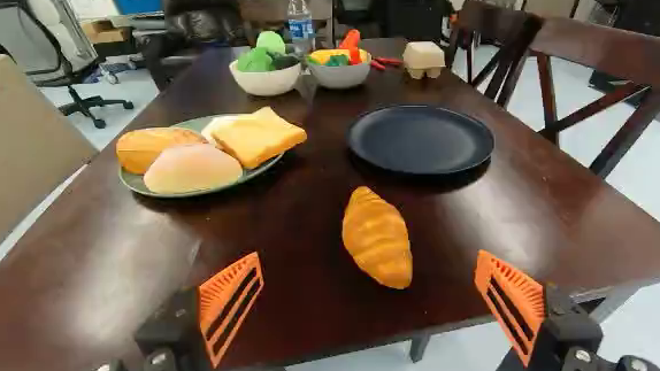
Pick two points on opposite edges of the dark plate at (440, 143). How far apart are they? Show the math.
Physical size: about 24.6 cm
Opposite edges: (347, 136), (493, 148)
Size in the image = sqrt((493 - 347)^2 + (148 - 136)^2) = 146 px
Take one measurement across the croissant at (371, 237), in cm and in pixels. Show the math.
Physical size: about 7.0 cm
Opposite edges: (342, 237), (408, 237)
Size in the image = 408 - 342 = 66 px
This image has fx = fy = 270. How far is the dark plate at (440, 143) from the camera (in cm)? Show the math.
Depth = focal length * physical size / size in the image = 270 * 24.6 / 146 = 45.5 cm
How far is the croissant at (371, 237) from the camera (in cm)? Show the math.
Depth = focal length * physical size / size in the image = 270 * 7.0 / 66 = 28.6 cm
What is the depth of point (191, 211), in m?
0.360
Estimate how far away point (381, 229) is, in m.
0.275
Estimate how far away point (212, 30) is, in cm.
239.3
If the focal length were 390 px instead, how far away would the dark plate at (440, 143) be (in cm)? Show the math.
Depth = focal length * physical size / size in the image = 390 * 24.6 / 146 = 65.7 cm
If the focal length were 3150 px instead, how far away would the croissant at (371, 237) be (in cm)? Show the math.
Depth = focal length * physical size / size in the image = 3150 * 7.0 / 66 = 334.1 cm
